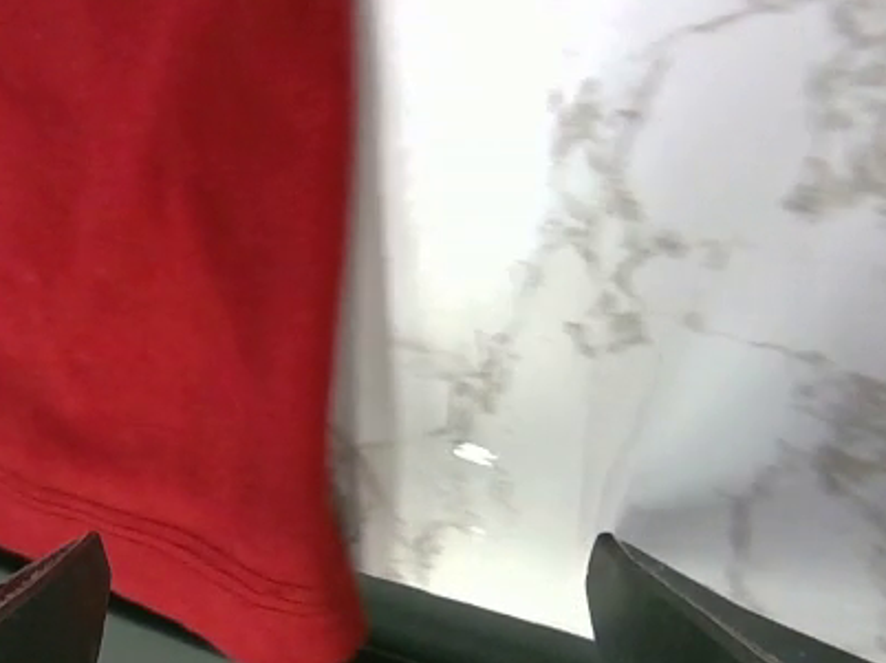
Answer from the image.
the red cloth at pixel (34,150) offset from gripper (L/R) (meters): left by 0.063
forward reach from the fingertips to the red cloth at pixel (34,150) (meters): 0.078
